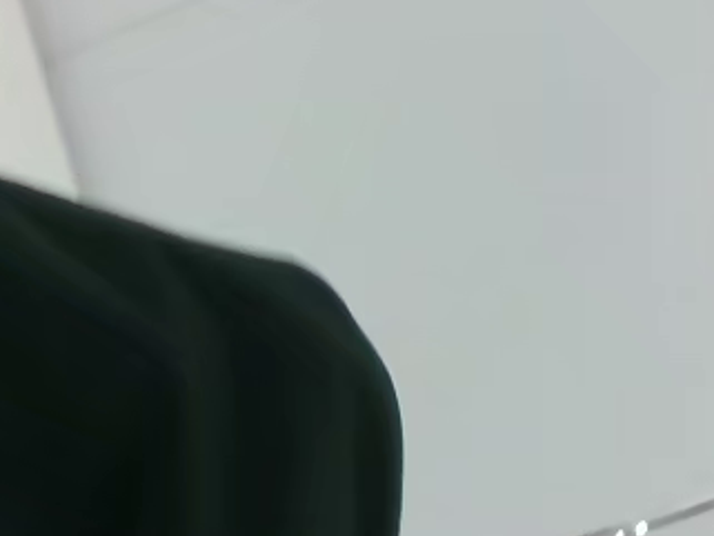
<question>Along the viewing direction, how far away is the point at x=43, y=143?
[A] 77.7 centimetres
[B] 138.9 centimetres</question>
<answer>A</answer>
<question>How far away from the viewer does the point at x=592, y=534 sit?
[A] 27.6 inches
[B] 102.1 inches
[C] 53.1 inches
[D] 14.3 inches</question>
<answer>A</answer>
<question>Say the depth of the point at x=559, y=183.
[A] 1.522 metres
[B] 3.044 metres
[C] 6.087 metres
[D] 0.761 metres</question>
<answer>D</answer>
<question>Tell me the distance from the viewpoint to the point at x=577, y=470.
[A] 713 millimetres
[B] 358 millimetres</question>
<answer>A</answer>
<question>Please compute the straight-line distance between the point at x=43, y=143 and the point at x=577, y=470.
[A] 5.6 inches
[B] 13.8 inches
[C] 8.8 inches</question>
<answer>B</answer>
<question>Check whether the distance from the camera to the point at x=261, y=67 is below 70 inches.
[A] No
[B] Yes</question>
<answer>B</answer>
